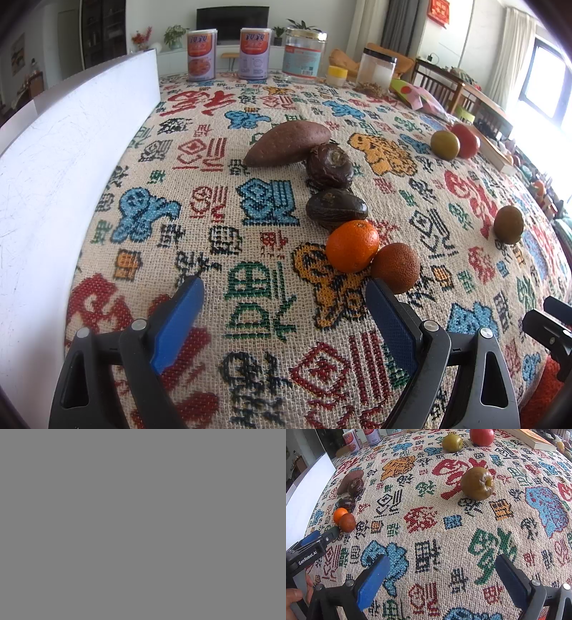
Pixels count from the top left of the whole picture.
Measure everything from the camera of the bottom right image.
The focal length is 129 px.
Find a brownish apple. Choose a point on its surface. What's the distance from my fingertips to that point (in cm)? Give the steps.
Where the fingertips would meet: at (442, 554), depth ≈ 12.9 cm
Brownish apple: at (477, 486), depth ≈ 16.0 cm
Ahead = object depth − fingertip depth = 16.0 − 12.9 = 3.1 cm
Right of the fingertips ≈ 4.6 cm
Down from the fingertips ≈ -7.9 cm
Total distance = √(ahead² + right² + down²) = √(3.1² + 4.6² + (-7.9)²) = 9.7 cm
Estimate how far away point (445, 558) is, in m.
0.143
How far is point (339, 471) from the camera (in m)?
0.360
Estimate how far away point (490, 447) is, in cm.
28.6
